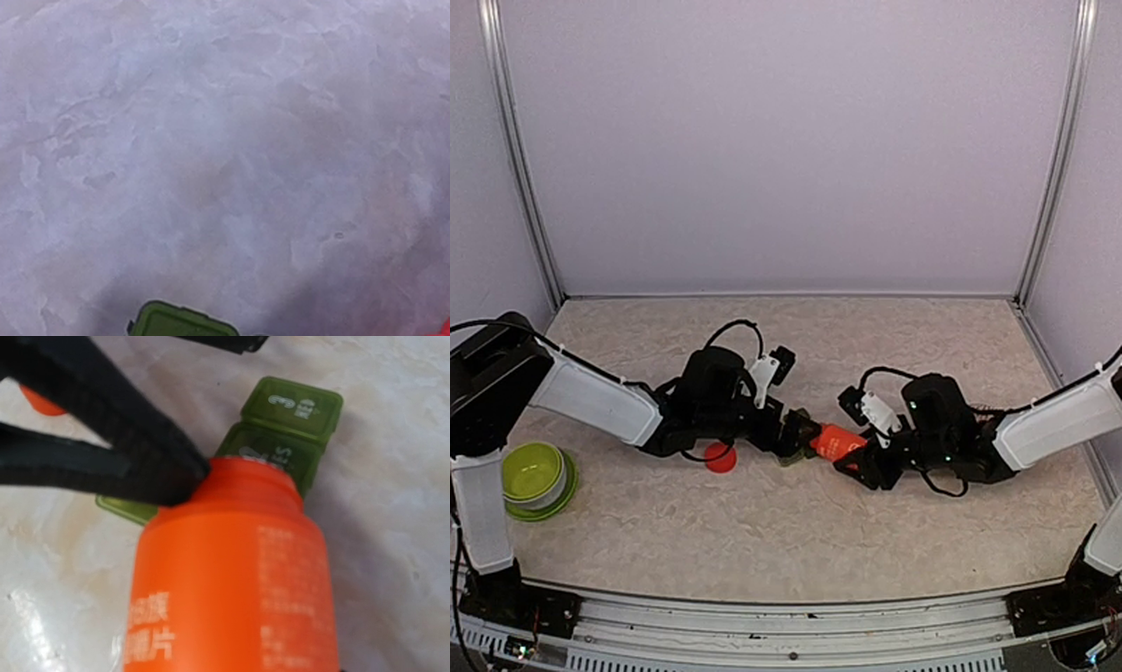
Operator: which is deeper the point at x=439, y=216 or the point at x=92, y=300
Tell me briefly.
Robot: The point at x=439, y=216 is deeper.
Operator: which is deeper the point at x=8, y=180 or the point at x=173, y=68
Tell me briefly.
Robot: The point at x=173, y=68 is deeper.
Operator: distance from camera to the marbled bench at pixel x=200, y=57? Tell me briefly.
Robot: Approximately 8.9 in.
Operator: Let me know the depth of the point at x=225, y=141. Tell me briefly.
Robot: I'd estimate 8.0 in.
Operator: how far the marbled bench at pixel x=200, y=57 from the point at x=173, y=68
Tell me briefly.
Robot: They're about 0.6 in apart.
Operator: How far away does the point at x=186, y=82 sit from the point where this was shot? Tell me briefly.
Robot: It's roughly 8.5 in from the lens.
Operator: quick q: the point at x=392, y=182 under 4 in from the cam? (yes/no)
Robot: No.
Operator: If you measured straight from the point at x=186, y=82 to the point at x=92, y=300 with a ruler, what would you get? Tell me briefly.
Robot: Looks like 4.0 in.
